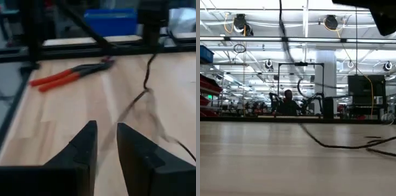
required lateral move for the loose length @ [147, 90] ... right
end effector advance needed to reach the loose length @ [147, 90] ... 0.282 m
